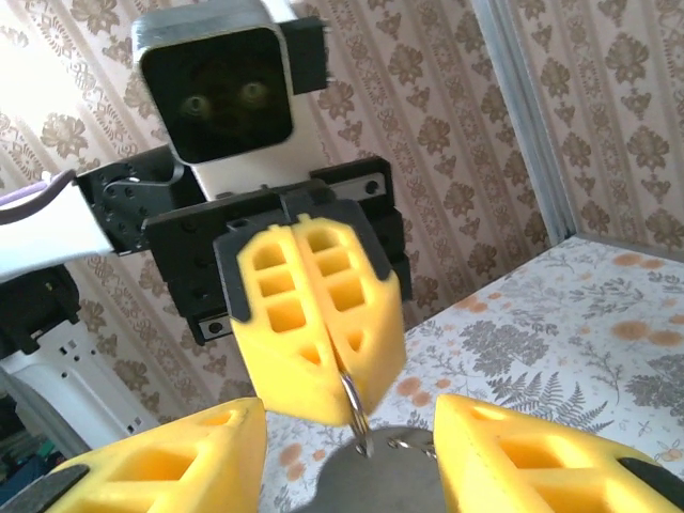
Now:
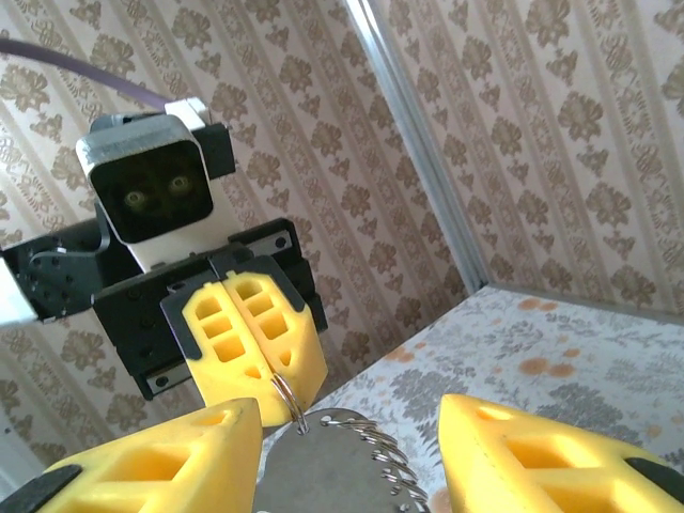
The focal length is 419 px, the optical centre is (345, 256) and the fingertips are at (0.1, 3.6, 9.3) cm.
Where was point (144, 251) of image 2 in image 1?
[209, 176]
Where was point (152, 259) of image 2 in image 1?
[217, 186]
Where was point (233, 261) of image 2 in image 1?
[309, 202]
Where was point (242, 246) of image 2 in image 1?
[324, 185]
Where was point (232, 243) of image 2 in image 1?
[313, 179]
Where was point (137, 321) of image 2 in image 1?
[192, 257]
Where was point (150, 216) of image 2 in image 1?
[219, 133]
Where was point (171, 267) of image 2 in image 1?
[235, 199]
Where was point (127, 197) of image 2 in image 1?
[188, 101]
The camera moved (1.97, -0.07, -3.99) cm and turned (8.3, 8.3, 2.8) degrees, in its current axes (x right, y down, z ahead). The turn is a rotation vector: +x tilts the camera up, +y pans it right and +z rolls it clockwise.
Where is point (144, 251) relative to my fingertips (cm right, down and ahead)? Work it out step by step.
Same point in image 1: (209, 176)
Lens distortion: small
Corrected for the turn = (209, 176) rotated by (-8.3, -8.3, -2.8) degrees = (138, 243)
Disparity in y = 243 - 251 = -8 px, too small to triangulate
Depth by eye ≈ 19.9 cm
Right of the camera = (x - centre x) · depth / focal length = (144 - 345) · 19.9 / 419 = -9.5 cm
Down from the camera = (y - centre y) · depth / focal length = (251 - 256) · 19.9 / 419 = -0.2 cm
From the fingertips = (right, down, depth) - fingertips = (-9.5, -0.2, 19.9) - (0.1, 3.6, 9.3) = (-9.6, -3.8, 10.6) cm
Between the fingers? no
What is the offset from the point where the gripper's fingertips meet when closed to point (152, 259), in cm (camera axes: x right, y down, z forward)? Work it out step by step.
Same point in image 1: (217, 186)
Lens distortion: small
Corrected for the turn = (217, 186) rotated by (-8.3, -8.3, -2.8) degrees = (147, 253)
Disparity in y = 253 - 259 = -6 px, too small to triangulate
Depth by eye ≈ 20.3 cm
Right of the camera = (x - centre x) · depth / focal length = (152 - 345) · 20.3 / 419 = -9.4 cm
Down from the camera = (y - centre y) · depth / focal length = (259 - 256) · 20.3 / 419 = 0.1 cm
From the fingertips = (right, down, depth) - fingertips = (-9.4, 0.1, 20.3) - (0.1, 3.6, 9.3) = (-9.5, -3.5, 11.0) cm
Between the fingers? no
